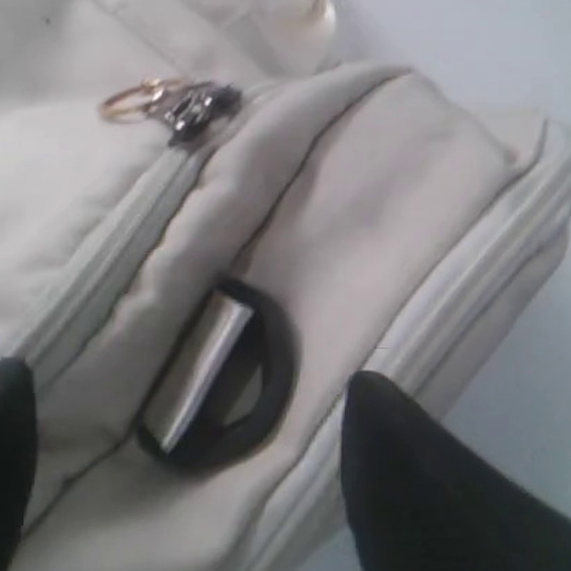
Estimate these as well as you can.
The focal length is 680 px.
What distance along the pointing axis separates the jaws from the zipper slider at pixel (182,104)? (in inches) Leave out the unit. 2.8
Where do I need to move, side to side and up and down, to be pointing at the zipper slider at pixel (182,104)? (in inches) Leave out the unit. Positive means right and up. [-0.1, +1.8]
